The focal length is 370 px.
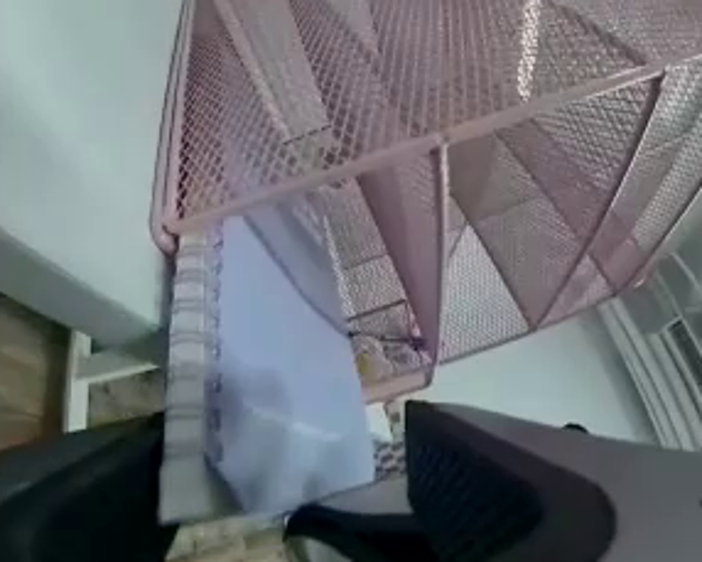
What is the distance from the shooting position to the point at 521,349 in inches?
130.68

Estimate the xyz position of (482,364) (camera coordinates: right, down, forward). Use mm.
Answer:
(1162, 747, 3285)

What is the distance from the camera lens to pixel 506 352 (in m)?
3.32

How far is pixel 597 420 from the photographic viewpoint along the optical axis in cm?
301.1

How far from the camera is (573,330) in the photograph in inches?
132.21

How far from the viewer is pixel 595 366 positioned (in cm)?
321.0

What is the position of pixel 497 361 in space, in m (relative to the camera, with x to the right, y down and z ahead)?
(1.299, 0.732, 3.288)

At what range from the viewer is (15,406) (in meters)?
0.66

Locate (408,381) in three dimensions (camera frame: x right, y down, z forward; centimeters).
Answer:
(5.4, 9.3, 34.5)

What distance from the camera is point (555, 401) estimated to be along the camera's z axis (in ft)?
10.22

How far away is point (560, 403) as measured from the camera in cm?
310.3

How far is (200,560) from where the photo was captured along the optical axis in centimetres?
113.4

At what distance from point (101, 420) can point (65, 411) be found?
201 millimetres
